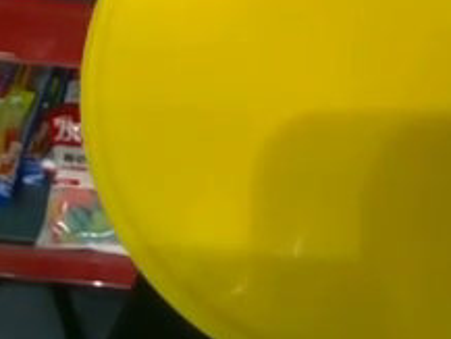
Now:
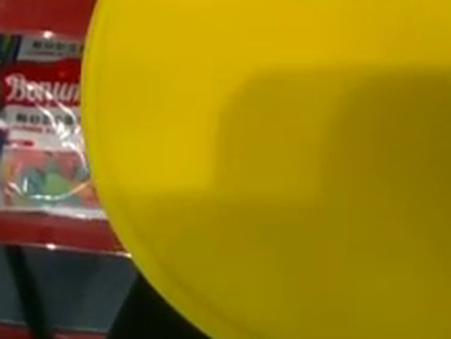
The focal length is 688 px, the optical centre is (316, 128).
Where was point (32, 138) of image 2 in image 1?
[78, 177]
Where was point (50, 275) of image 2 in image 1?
[95, 315]
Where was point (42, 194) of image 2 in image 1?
[88, 231]
